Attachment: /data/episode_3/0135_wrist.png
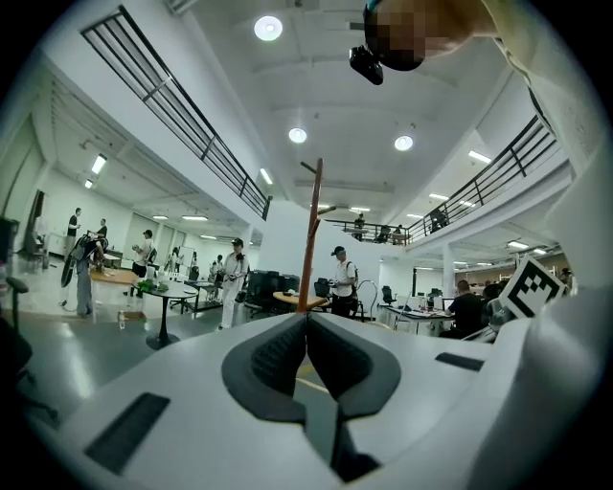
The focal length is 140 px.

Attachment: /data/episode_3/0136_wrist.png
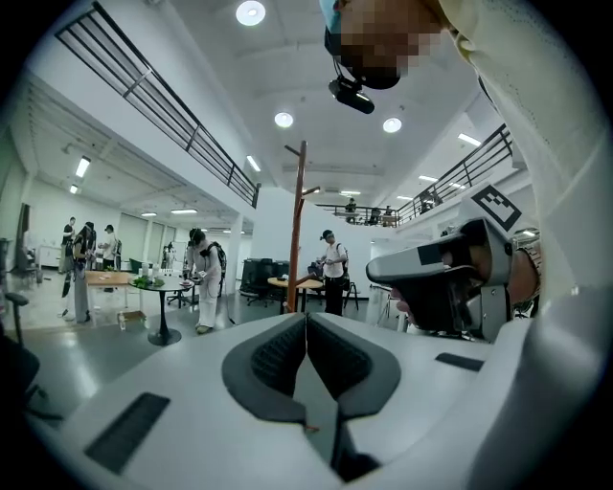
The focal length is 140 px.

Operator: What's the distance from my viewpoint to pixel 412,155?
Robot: 469cm
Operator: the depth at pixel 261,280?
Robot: 394cm
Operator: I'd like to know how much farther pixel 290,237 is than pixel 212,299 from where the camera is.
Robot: 296cm
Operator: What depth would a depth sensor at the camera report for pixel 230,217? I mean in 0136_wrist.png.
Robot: 457cm
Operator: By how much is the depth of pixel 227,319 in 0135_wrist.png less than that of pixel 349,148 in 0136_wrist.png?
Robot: 289cm
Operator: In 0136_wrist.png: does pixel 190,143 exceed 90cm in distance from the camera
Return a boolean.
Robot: true
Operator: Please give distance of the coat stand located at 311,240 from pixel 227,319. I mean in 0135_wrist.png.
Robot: 283cm
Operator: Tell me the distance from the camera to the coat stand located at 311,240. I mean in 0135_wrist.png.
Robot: 59cm
